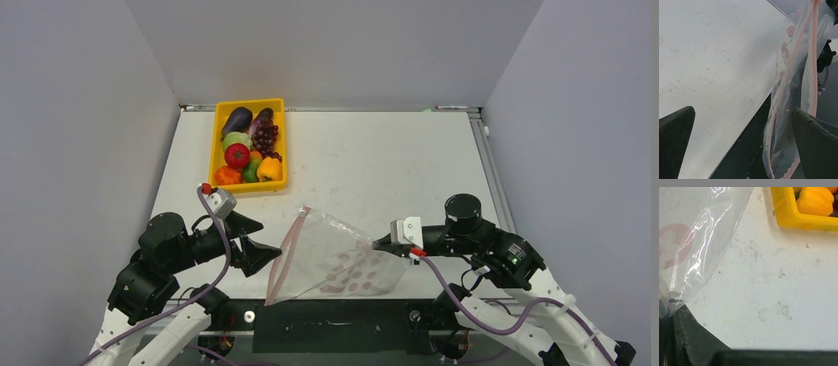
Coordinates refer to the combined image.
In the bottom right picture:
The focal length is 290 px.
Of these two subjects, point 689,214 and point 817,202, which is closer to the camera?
point 689,214

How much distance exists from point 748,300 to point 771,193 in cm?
23.9

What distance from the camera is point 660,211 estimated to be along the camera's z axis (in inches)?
6.24

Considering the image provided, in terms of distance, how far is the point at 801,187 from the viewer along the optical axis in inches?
22.81

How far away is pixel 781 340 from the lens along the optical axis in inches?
20.60

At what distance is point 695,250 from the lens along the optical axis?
0.517ft

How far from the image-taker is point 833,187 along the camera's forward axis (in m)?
0.64

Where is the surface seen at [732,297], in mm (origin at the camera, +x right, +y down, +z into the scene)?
(-28, 36, 495)

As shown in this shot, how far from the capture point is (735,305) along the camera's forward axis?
493 mm

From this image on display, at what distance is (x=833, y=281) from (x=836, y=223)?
0.11 meters

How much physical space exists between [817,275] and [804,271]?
32mm

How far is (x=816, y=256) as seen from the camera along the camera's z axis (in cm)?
62.8

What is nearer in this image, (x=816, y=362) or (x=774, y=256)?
(x=816, y=362)

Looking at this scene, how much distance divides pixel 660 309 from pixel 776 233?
48.3 cm

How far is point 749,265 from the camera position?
0.53 meters

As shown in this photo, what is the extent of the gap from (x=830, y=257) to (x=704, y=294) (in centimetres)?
29.9

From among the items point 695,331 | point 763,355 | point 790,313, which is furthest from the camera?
point 790,313

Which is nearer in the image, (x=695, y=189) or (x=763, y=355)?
(x=763, y=355)

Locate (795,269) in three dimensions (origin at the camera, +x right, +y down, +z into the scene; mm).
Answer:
(83, -13, 587)

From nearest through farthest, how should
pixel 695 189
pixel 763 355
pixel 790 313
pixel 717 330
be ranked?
1. pixel 763 355
2. pixel 695 189
3. pixel 717 330
4. pixel 790 313

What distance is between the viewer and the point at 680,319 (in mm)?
110

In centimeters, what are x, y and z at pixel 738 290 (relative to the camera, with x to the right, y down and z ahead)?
(-1.8, 2.4, 50.5)

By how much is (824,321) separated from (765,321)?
0.13 meters
